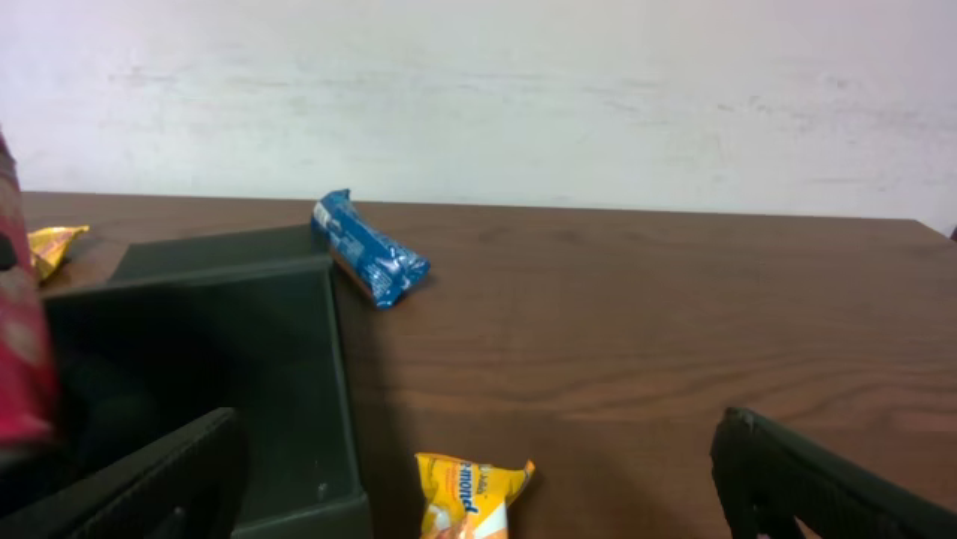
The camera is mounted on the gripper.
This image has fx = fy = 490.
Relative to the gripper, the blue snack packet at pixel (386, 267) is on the left.
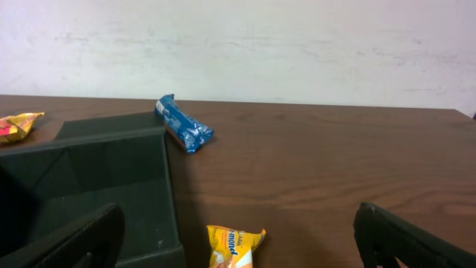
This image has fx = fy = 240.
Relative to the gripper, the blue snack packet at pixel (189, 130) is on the left.
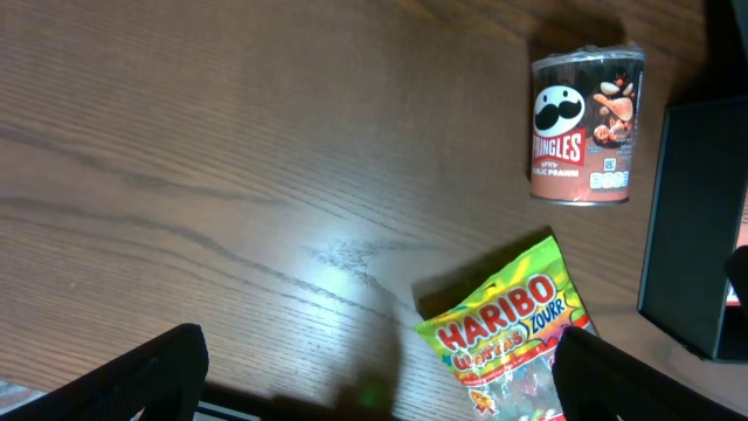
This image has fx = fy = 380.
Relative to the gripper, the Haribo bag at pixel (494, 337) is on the right.
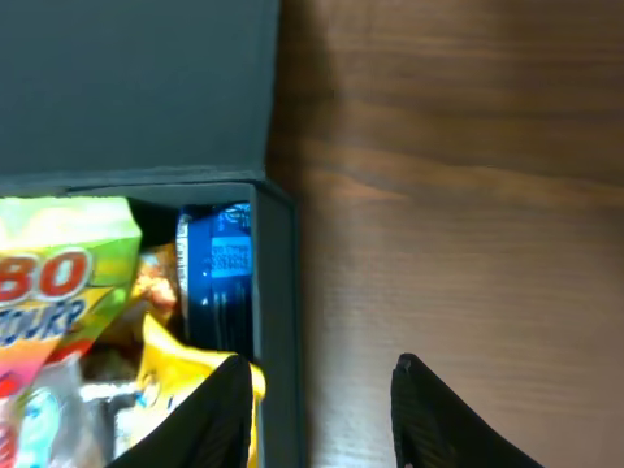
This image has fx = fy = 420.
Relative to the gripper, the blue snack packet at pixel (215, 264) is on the left.
